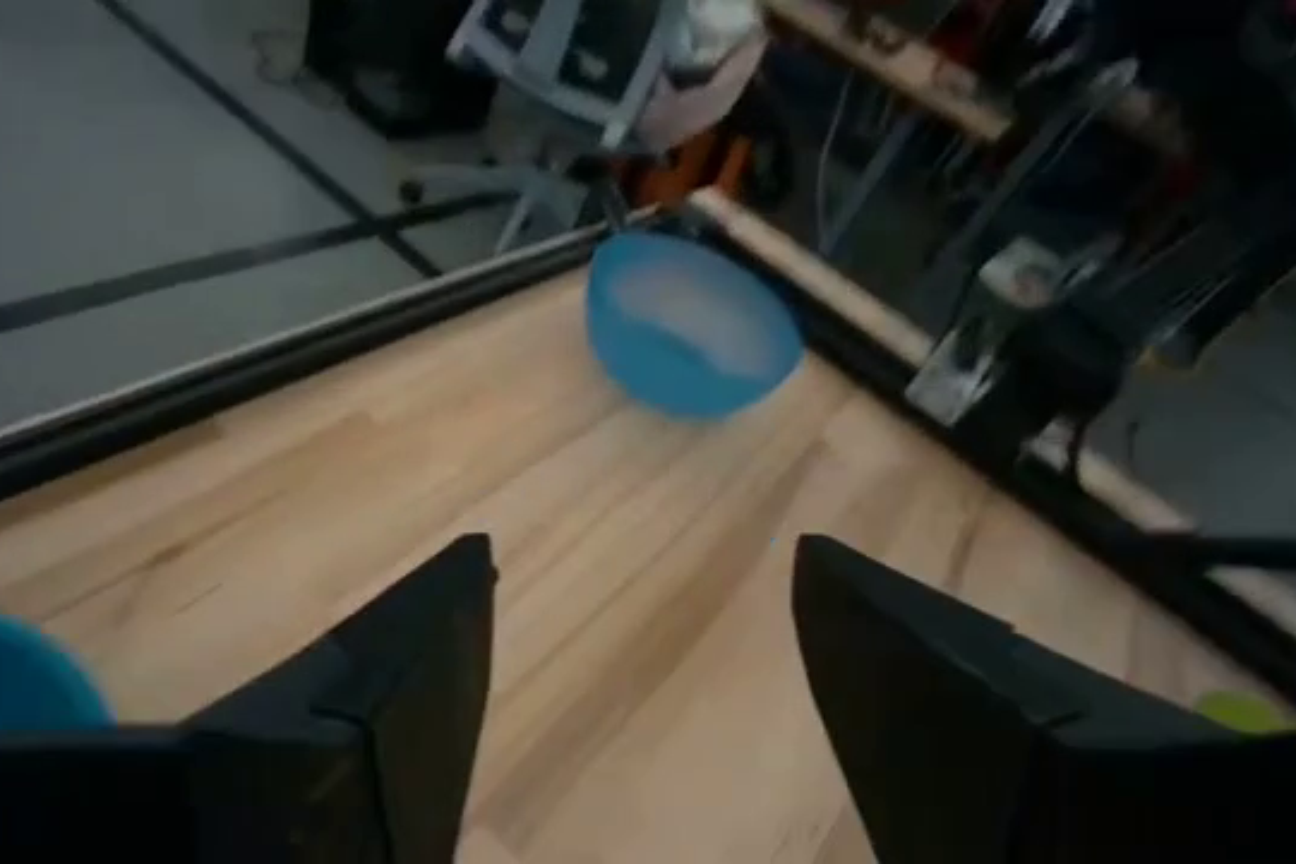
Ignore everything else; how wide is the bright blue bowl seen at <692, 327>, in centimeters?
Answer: That'd be about 16.1cm.
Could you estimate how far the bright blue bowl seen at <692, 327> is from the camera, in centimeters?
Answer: About 63.5cm from the camera.
